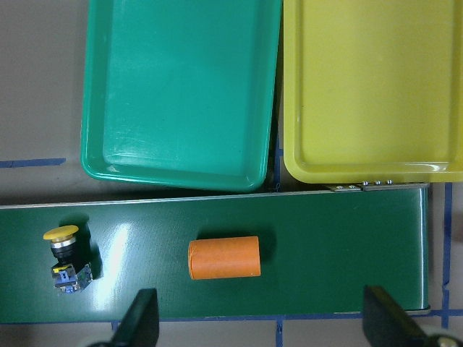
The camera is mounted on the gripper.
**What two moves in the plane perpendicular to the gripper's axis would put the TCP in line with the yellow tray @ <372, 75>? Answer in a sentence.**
The alignment correction needed for the yellow tray @ <372, 75> in gripper coordinates is 17.5 cm right and 15.7 cm up.

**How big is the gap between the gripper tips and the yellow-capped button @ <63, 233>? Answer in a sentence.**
From the end effector fingertips to the yellow-capped button @ <63, 233> it is 32.0 cm.

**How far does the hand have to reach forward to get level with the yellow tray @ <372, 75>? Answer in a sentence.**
For the fingertips to be even with the yellow tray @ <372, 75>, the arm must advance 31.3 cm.

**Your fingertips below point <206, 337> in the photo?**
No.

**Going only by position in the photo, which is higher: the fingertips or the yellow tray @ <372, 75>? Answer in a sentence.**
In the photo, the yellow tray @ <372, 75> appears higher than the fingertips.

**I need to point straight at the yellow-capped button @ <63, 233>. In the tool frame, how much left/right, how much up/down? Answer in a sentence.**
The sideways and vertical offset from the gripper's axis to the yellow-capped button @ <63, 233> is 21.4 cm left and 3.9 cm down.

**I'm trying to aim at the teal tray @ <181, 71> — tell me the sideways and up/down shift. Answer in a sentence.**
For the TCP to aim directly at the teal tray @ <181, 71>, the required in-plane correction is 8.4 cm left and 16.3 cm up.

